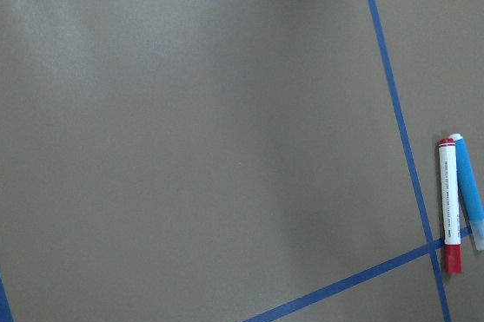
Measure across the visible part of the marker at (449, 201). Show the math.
True size ≈ 14.1 cm
Endpoints: (446, 139), (454, 272)
Size in pixels = √((454 − 446)² + (272 − 139)²) = 133 px
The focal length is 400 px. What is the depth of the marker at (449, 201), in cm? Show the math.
Distance from the camera = focal length × true size / size in pixels = 400 × 14.1 / 133 = 42.4 cm
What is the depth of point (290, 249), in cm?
36.0
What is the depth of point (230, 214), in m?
0.339
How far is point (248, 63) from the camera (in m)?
0.351
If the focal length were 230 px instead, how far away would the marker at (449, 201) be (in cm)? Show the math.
Distance from the camera = focal length × true size / size in pixels = 230 × 14.1 / 133 = 24.4 cm
